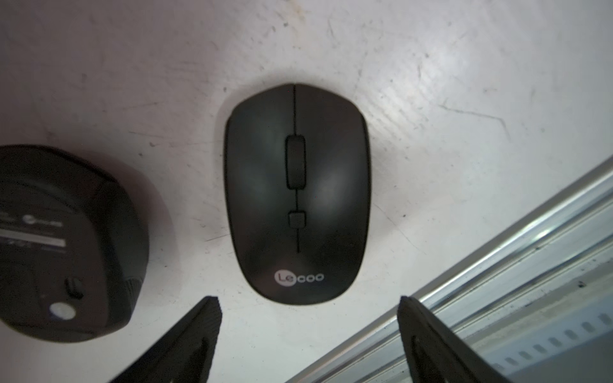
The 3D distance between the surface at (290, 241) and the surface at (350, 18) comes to 7.8 centimetres.
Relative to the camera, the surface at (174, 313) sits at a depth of 15.0 centimetres.
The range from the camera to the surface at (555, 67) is 8.1 centimetres.
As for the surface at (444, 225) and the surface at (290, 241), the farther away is the surface at (444, 225).
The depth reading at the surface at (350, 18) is 7.4 centimetres.
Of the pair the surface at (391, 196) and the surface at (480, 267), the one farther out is the surface at (480, 267).
